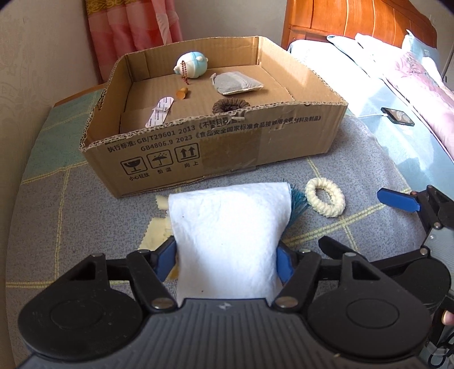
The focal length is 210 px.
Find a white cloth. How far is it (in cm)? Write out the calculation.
Pixel: (227, 231)
Edges: (177, 246), (277, 242)
Size in the image = √((277 − 177)² + (246 − 242)²) = 100 px
Actual size ≈ 6.3 cm
Depth = focal length × actual size ÷ size in the image = 210 × 6.3 ÷ 100 = 13.2 cm
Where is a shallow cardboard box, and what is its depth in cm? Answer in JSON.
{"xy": [294, 117], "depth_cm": 17.1}
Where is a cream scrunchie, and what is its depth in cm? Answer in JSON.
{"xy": [331, 210], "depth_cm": 18.8}
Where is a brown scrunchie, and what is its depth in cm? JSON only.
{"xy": [227, 104], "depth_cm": 24.2}
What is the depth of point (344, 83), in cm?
63.6
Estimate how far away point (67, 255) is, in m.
0.17
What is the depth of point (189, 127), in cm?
15.3
